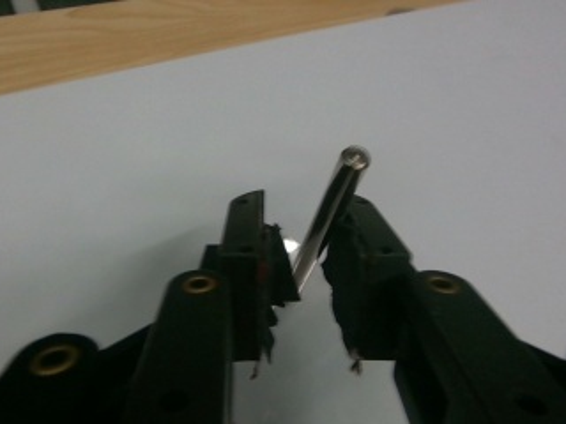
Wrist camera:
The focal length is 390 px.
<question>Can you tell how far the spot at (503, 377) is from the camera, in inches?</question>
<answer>2.1 in</answer>
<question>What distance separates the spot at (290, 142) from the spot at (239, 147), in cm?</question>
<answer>2.4 cm</answer>
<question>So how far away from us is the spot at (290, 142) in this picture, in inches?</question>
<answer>6.9 in</answer>
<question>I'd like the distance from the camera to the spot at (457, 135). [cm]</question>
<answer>20.1 cm</answer>
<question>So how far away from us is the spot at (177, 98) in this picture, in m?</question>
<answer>0.177 m</answer>
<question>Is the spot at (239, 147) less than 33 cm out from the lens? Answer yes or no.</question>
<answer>yes</answer>
